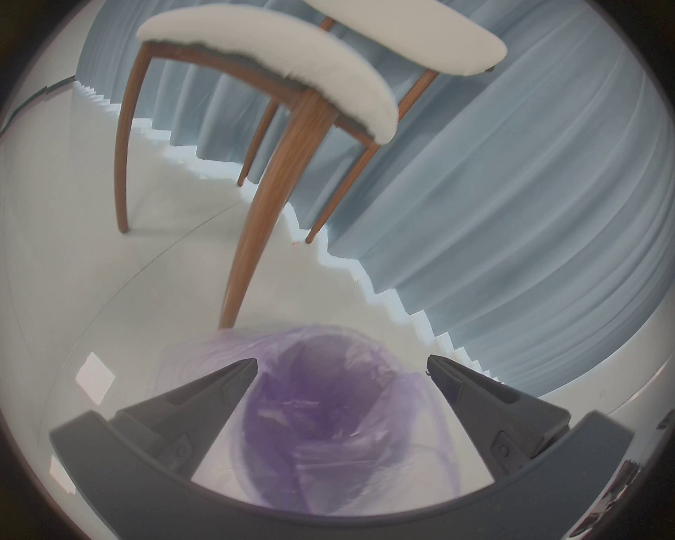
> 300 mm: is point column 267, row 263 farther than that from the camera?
Yes.
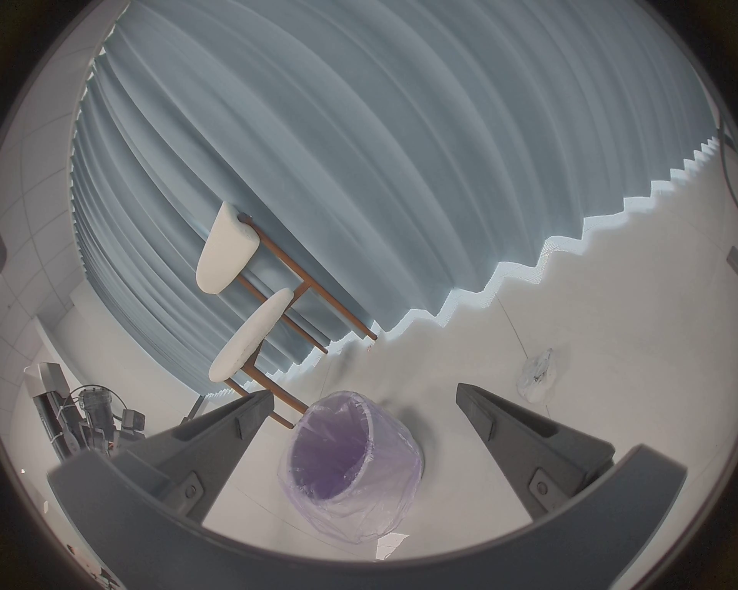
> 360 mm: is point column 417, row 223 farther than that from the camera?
Yes.
